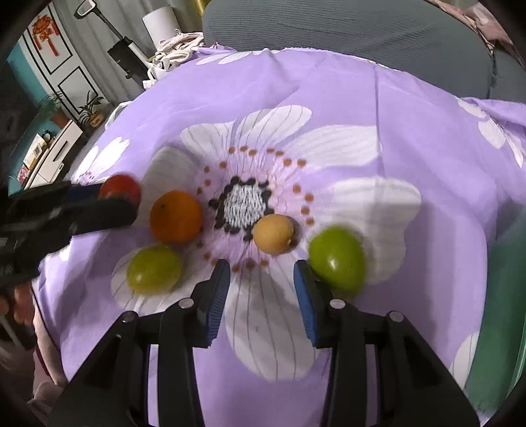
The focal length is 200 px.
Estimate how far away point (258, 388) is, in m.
0.093
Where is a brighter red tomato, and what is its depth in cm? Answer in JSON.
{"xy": [121, 184], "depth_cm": 9.5}
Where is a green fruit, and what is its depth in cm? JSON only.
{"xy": [154, 270], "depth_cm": 11.6}
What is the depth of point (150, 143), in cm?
22.5
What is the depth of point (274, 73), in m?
0.241
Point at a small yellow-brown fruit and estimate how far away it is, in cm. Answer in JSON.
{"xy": [273, 232], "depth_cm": 12.4}
